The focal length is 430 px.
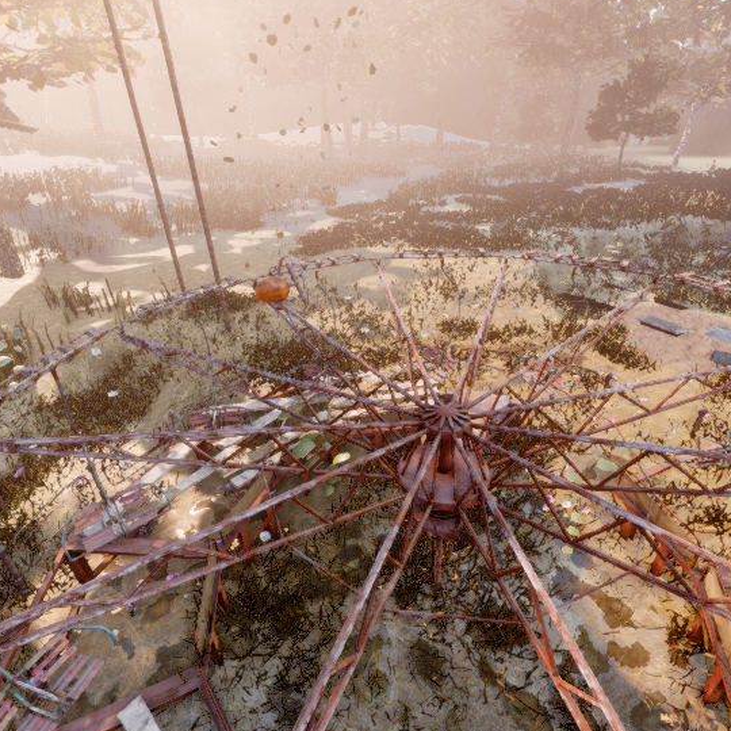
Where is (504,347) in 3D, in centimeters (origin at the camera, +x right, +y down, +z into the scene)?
(437, -58, 1369)

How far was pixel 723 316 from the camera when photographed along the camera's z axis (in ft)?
51.5

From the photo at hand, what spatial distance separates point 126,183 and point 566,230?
3299 cm

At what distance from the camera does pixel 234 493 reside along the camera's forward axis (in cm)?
954

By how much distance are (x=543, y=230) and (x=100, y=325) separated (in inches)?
867

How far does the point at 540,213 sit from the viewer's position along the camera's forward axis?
1076 inches

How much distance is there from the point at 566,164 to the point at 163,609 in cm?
6145

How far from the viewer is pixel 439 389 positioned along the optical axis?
11506 mm

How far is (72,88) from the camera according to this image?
6370 cm

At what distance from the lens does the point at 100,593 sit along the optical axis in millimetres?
7495

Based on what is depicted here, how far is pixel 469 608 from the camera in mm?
6299

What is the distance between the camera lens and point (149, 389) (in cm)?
1278

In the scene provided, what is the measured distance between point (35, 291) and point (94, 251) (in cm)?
568

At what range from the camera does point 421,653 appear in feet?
19.8

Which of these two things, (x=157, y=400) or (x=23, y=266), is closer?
(x=157, y=400)

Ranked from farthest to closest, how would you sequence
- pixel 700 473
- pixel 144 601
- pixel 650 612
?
pixel 700 473
pixel 144 601
pixel 650 612

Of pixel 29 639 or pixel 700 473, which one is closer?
pixel 29 639

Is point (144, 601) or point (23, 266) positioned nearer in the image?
point (144, 601)

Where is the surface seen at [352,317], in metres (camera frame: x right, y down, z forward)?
(-0.46, -1.72, 15.47)

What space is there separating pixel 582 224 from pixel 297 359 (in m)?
20.8

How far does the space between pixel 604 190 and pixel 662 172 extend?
1169 centimetres

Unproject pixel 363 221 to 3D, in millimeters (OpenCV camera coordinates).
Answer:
(-145, -9686, 29229)

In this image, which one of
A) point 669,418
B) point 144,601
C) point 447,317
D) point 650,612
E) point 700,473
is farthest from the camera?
point 447,317
